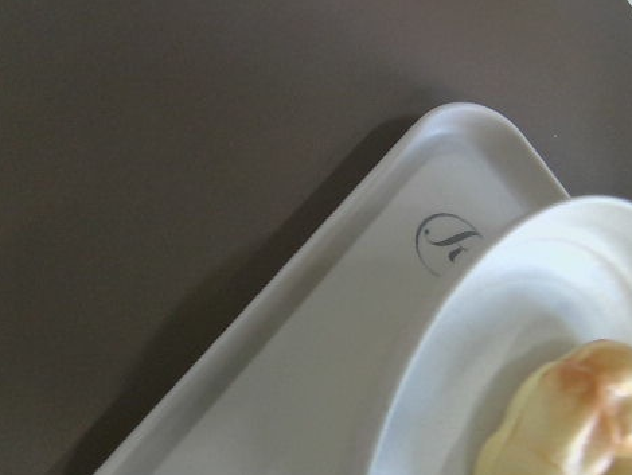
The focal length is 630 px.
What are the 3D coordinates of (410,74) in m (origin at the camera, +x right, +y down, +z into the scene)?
(0.038, -0.066, 0.258)

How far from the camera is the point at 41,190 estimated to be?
0.181 metres

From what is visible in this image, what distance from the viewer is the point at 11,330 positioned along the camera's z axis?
0.171 meters

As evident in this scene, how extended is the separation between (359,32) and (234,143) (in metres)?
0.075

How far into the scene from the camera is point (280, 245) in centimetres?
21.5

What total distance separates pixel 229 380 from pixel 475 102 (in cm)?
15.9

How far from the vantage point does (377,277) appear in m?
0.231

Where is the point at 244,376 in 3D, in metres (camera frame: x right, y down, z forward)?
(-0.023, 0.045, 0.200)

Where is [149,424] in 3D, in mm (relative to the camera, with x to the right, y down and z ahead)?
(-49, 56, 182)

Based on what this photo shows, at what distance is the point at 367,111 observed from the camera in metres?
0.244

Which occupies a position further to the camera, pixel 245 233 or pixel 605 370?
pixel 245 233

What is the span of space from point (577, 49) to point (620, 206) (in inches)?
5.71

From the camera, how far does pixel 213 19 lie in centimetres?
21.8

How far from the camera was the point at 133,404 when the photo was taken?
0.182 meters

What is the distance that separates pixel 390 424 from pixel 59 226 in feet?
0.364

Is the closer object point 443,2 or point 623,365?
point 623,365

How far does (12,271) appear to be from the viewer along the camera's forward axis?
0.174 m

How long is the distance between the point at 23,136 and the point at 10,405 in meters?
0.077

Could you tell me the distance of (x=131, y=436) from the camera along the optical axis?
18.0 cm

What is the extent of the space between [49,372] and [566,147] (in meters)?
0.241

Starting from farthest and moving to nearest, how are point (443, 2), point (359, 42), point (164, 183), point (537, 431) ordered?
point (443, 2) → point (359, 42) → point (164, 183) → point (537, 431)

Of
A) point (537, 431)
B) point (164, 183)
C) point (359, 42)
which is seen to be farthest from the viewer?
point (359, 42)
